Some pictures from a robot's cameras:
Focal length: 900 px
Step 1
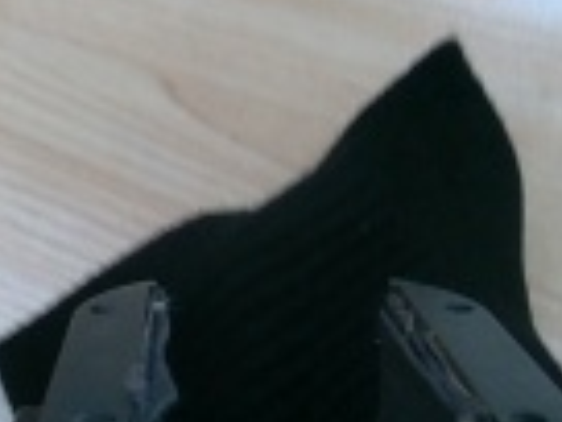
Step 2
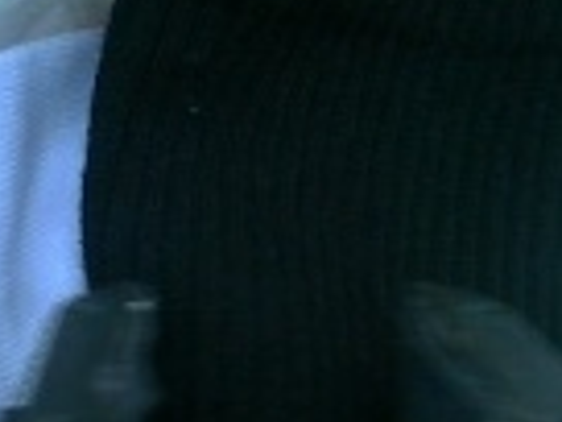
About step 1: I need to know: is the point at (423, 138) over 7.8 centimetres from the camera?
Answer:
Yes.
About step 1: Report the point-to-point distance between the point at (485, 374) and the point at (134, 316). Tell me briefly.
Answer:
Straight line: 4 centimetres.
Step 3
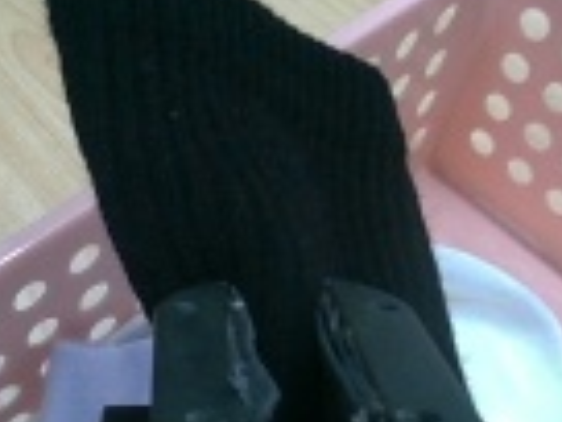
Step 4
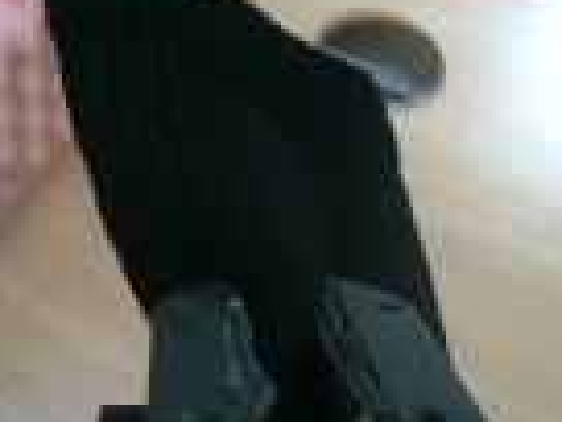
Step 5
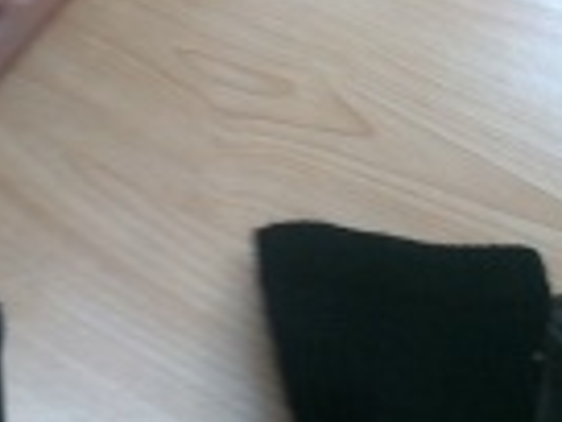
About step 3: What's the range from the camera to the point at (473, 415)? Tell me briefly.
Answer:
Around 8 centimetres.
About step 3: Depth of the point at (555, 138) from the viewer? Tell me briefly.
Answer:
The point at (555, 138) sits about 27 centimetres away.
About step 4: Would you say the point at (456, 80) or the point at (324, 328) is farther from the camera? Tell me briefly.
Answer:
The point at (456, 80), by depth.
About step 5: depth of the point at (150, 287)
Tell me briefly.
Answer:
It's 22 centimetres away.
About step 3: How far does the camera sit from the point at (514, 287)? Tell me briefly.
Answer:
The depth is 26 centimetres.
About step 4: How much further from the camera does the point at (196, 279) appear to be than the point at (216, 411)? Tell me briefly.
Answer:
By about 4 centimetres.
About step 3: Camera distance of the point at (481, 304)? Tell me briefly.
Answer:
26 centimetres or so.
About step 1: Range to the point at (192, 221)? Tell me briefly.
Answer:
Estimated at 17 centimetres.
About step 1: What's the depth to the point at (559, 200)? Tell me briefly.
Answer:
About 18 centimetres.
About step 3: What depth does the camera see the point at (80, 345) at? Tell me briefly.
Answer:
Maybe 21 centimetres.
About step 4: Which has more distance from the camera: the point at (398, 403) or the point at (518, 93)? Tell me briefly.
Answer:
That's the point at (518, 93).
